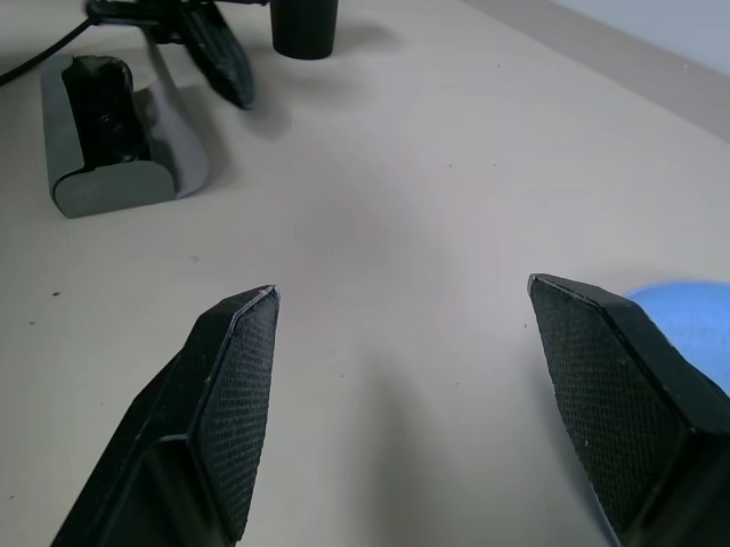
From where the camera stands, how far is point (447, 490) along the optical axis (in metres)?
0.15

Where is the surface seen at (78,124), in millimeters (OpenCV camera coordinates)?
(-162, -85, 257)

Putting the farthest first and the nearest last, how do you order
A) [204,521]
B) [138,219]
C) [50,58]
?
[50,58] > [138,219] > [204,521]

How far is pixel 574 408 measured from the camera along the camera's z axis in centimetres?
8.2

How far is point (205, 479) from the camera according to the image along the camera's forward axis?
0.06 m

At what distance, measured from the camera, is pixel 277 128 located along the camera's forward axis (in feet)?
1.03

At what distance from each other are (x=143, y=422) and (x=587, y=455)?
0.07m

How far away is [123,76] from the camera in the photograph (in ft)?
0.95

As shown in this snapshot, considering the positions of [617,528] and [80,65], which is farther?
[80,65]

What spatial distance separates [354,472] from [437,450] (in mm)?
32

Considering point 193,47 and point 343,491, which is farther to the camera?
point 193,47

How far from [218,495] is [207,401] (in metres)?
0.01

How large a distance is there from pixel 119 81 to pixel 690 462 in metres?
0.34

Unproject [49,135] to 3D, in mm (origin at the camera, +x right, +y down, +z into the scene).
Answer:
(-177, -78, 253)

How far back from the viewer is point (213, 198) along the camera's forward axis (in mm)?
257

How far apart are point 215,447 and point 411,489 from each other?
0.11m

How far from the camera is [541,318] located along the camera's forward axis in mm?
99

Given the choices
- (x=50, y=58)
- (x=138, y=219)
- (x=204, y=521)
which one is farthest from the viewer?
(x=50, y=58)

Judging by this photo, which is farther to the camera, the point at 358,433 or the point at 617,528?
the point at 358,433

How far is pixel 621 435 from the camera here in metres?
0.07

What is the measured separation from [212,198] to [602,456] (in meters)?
0.23

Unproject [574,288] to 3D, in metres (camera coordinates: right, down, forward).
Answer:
(0.041, 0.003, 0.086)

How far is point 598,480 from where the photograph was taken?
0.07 metres
